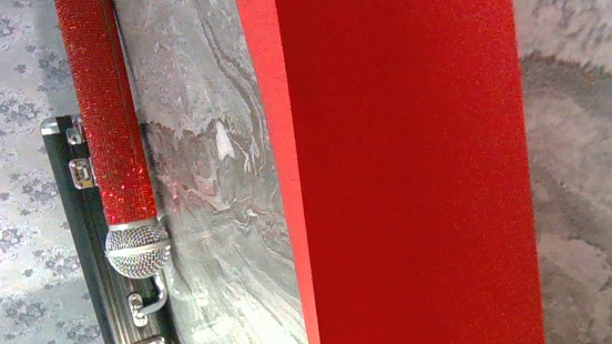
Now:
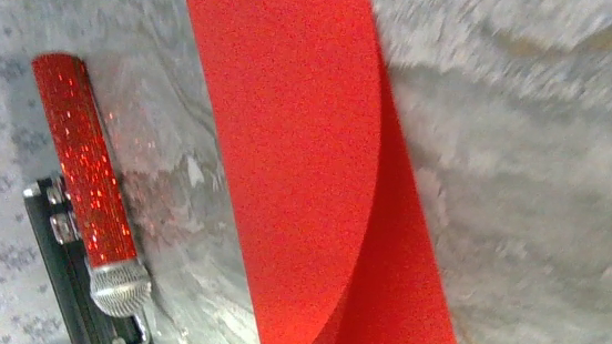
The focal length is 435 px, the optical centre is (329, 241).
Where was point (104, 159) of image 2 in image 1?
[127, 103]
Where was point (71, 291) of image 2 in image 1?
[88, 241]
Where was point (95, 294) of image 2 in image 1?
[110, 254]
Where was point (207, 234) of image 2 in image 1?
[233, 218]
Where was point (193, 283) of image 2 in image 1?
[214, 261]
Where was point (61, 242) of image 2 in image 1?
[79, 188]
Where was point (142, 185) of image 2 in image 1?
[166, 141]
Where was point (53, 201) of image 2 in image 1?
[73, 143]
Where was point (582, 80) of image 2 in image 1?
out of view
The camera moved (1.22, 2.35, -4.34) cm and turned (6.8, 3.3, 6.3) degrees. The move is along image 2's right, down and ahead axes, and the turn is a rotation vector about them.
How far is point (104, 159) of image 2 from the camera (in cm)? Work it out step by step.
In image 1: (127, 103)
Lens distortion: small
Without the rotation = (127, 103) rotated by (-6.8, -3.3, -6.3) degrees = (90, 179)
Disparity in y = 179 - 159 = 20 px
Pixels from centre = 179 - 241 = -62 px
Depth = (focal length * move down - pixels from centre * move ahead) / disparity = (435 * 2.35 - (-62) * (-4.34)) / 20 = (1022.25 - 269.08) / 20 = 753.17 / 20 = 37.7 cm
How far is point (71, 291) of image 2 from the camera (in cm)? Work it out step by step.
In image 1: (88, 241)
Lens distortion: small
Without the rotation = (88, 241) rotated by (-6.8, -3.3, -6.3) degrees = (56, 323)
Disparity in y = 323 - 291 = 32 px
Pixels from centre = 323 - 241 = 82 px
Depth = (focal length * move down - pixels from centre * move ahead) / disparity = (435 * 2.35 - 82 * (-4.34)) / 32 = (1022.25 - (-355.88)) / 32 = 1378.13 / 32 = 43.1 cm
